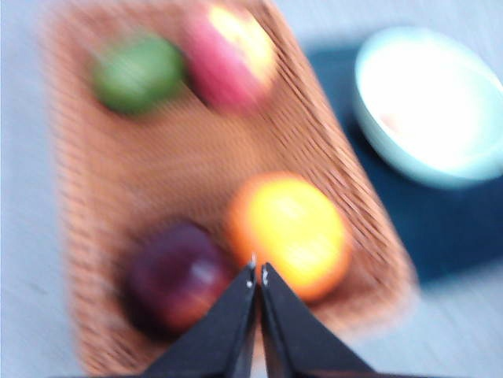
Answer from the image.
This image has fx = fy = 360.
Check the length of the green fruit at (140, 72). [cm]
7.5 centimeters
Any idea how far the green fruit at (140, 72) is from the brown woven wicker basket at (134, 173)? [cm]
7.9 centimeters
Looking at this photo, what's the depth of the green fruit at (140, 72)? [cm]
27.7 centimeters
